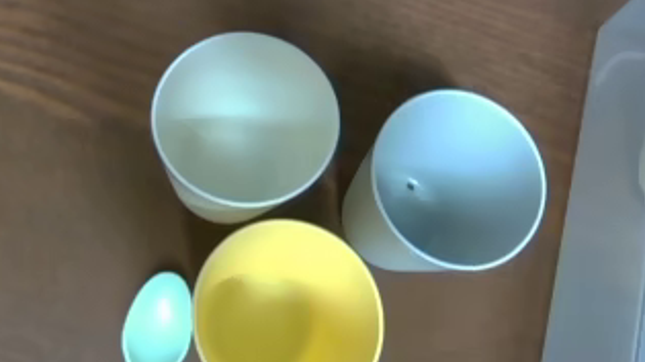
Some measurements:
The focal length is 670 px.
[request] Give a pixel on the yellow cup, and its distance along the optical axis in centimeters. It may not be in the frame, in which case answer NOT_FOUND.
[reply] [287, 318], 33.4 cm
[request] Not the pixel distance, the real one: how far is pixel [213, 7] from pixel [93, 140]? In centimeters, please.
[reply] 10.3
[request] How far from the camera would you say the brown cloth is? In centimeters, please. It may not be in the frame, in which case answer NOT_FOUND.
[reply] NOT_FOUND
